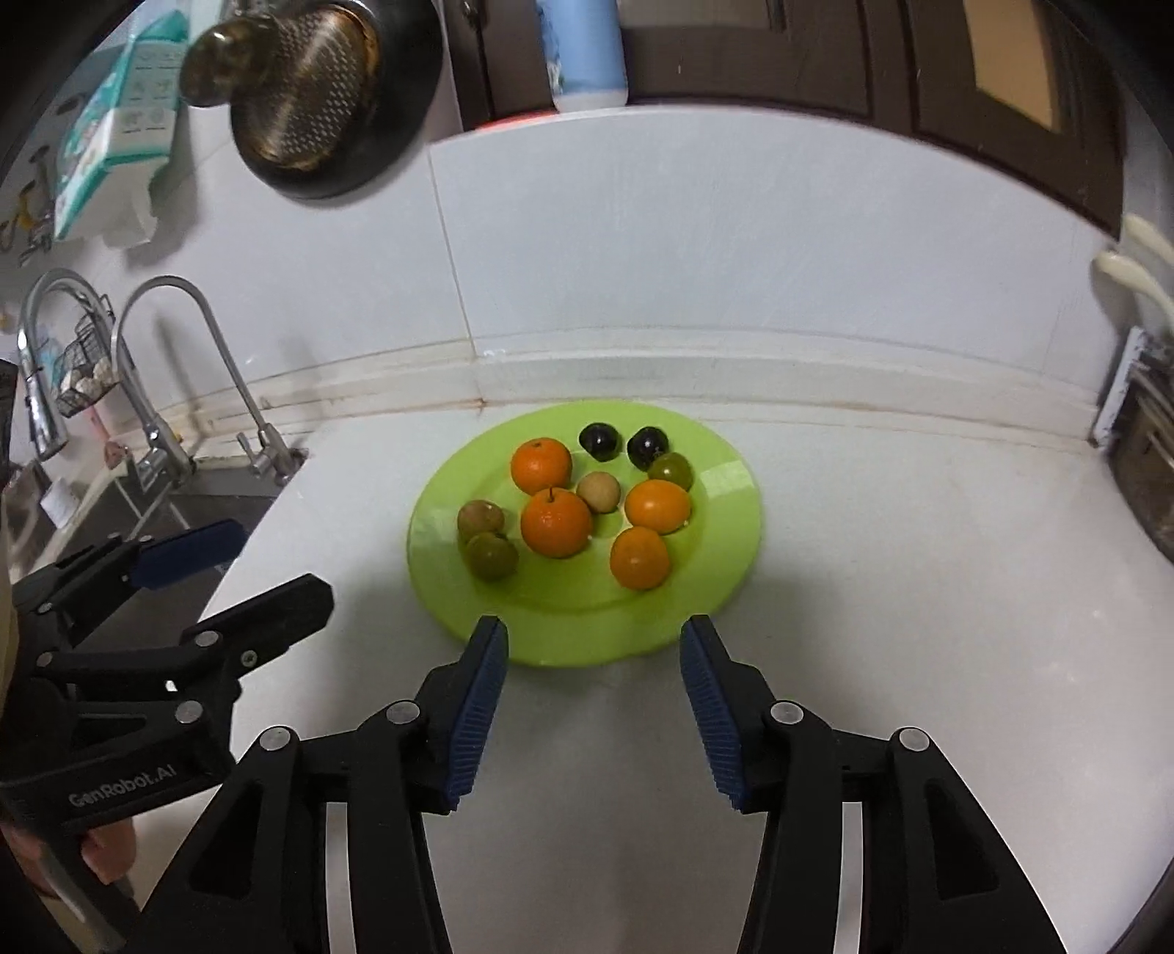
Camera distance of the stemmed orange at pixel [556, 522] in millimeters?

I'd estimate 247 millimeters.

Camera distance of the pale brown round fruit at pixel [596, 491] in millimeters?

I'd estimate 273 millimeters.

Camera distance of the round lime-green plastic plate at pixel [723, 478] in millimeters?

I'd estimate 280 millimeters.

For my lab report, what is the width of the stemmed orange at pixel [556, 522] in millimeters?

42 millimeters, roughly.

